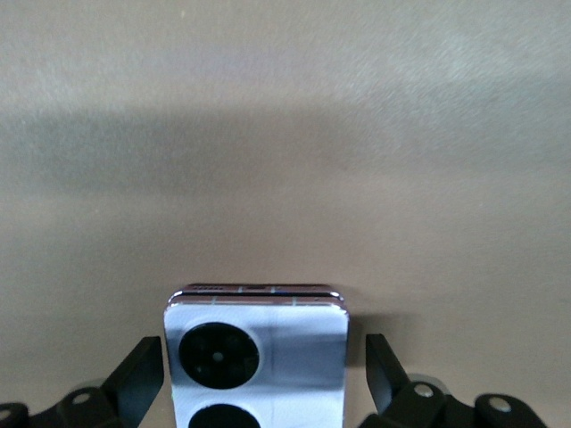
distance, fingertips to the phone: 3.0 centimetres.
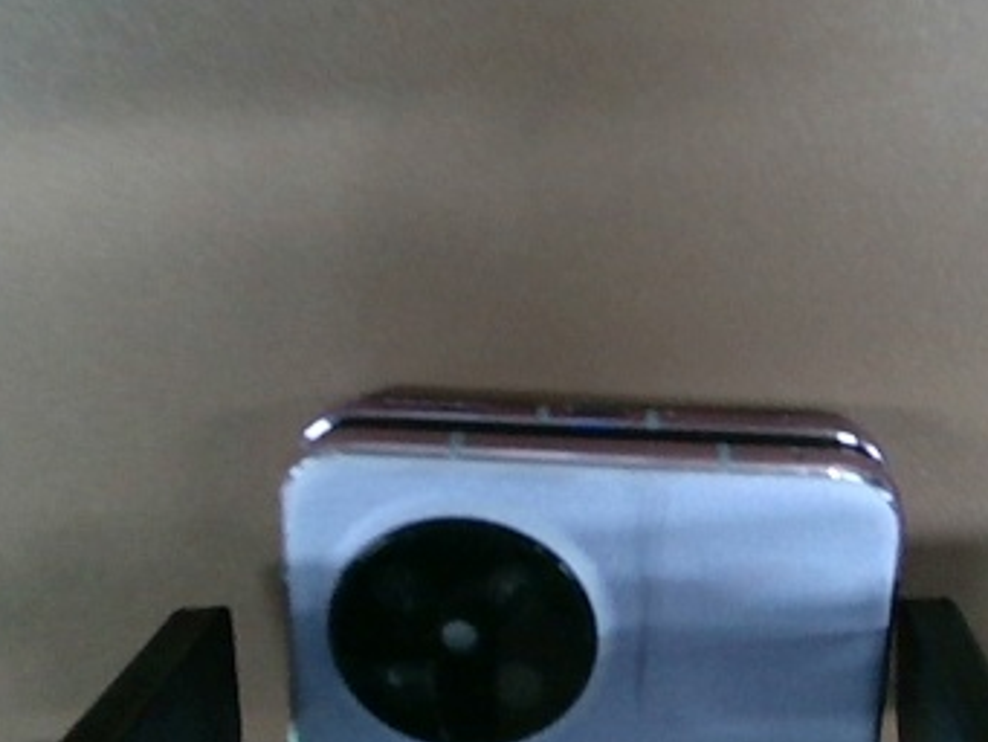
distance, fingertips to the phone: 2.8 centimetres.
